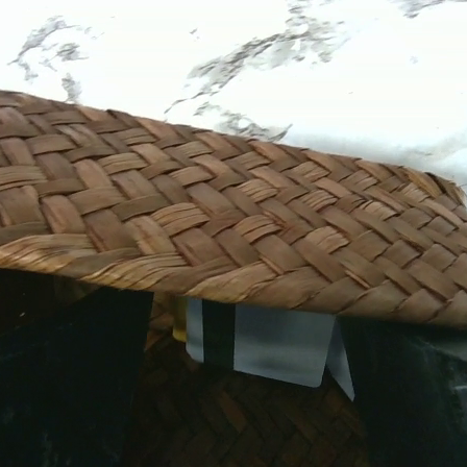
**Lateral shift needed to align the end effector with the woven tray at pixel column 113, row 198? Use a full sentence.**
The lateral shift required before the jaws line up with the woven tray at pixel column 113, row 198 is 23 millimetres left.

